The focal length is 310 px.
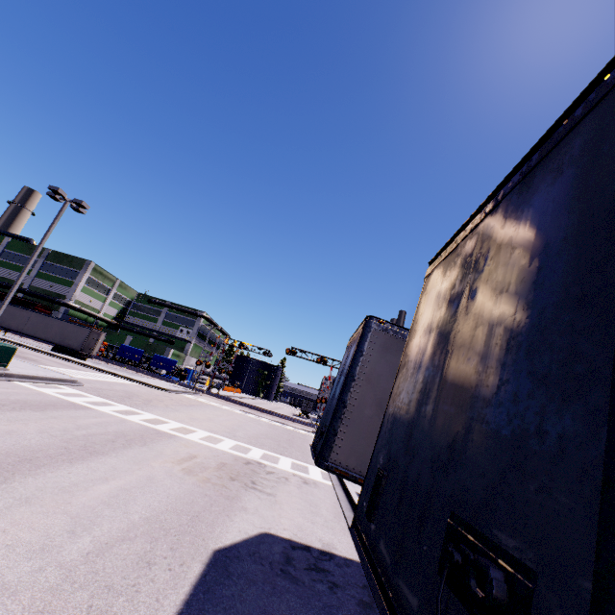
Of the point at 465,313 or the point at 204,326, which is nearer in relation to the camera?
the point at 465,313

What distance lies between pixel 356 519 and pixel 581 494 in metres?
2.33

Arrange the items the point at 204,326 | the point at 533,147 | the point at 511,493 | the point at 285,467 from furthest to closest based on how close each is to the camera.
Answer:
the point at 204,326 > the point at 285,467 > the point at 533,147 > the point at 511,493

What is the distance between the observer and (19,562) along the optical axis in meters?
3.68

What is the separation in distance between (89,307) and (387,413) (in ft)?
223

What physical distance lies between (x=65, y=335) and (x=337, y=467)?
132ft

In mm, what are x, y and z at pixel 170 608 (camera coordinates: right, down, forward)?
(-1640, 3609, 3684)

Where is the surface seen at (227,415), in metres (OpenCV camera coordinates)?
(-6.65, 8.96, 25.50)

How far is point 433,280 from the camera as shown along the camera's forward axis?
3166 mm

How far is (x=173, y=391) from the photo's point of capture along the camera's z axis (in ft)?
102

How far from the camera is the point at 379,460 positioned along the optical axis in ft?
8.87

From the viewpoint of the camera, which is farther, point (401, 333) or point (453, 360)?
point (401, 333)

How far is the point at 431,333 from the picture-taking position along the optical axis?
259 centimetres

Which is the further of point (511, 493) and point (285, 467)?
point (285, 467)

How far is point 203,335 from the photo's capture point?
2835 inches

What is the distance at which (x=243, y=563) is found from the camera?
5078 mm

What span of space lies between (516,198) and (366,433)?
14.5ft

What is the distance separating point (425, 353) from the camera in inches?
101

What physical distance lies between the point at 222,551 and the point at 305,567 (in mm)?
1531

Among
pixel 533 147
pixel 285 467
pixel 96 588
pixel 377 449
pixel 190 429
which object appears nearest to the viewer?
pixel 533 147

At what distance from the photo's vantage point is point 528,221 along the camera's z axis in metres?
1.71

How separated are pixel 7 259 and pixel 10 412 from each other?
2526 inches

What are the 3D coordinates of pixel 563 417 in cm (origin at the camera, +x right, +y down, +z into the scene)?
(84, 36, 100)
